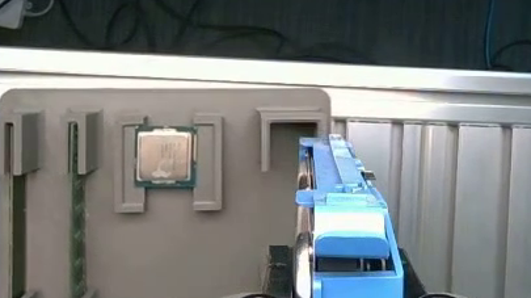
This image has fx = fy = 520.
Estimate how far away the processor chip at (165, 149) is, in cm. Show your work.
Actual size: about 3.6 cm
Opposite edges: (165, 127), (165, 185)
Size in the image = 185 - 127 = 58 px
Depth = focal length * actual size / size in the image = 520 * 3.6 / 58 = 32.3 cm
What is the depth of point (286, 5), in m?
1.192
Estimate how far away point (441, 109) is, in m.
0.361
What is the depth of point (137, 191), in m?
0.322
